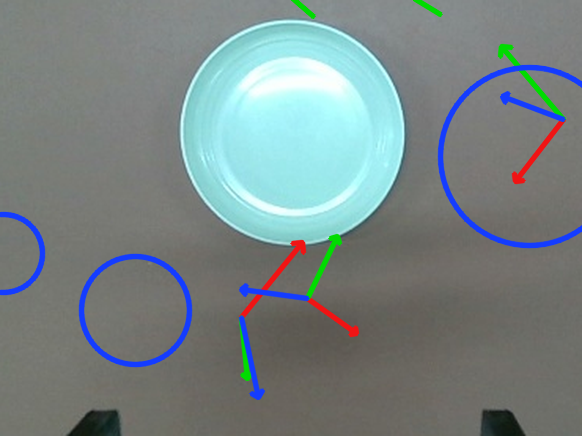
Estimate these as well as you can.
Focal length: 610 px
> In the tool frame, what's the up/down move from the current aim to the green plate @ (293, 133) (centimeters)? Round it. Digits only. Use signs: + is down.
-8
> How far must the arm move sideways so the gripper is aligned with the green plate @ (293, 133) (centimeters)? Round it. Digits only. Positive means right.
-3
